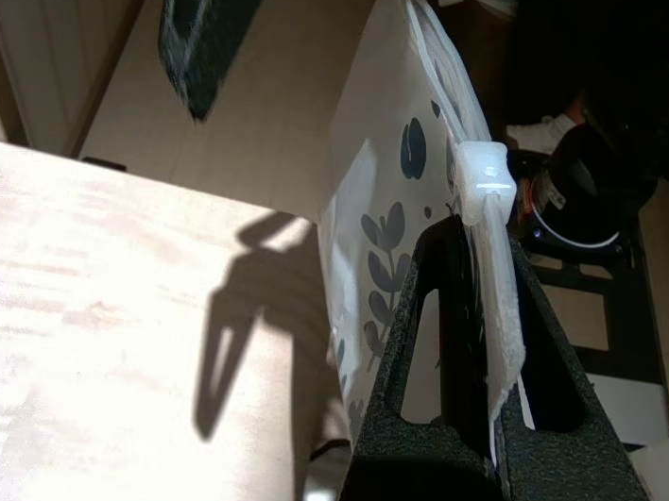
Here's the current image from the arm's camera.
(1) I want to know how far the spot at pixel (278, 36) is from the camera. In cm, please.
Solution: 152.1 cm.
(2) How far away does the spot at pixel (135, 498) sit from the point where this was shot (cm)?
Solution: 27.5 cm.
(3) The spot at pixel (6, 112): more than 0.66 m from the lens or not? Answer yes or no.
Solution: No.
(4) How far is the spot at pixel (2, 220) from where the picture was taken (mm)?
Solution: 331 mm.
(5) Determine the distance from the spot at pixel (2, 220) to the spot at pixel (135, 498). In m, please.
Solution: 0.156 m.
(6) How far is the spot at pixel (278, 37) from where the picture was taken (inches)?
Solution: 59.7 in.
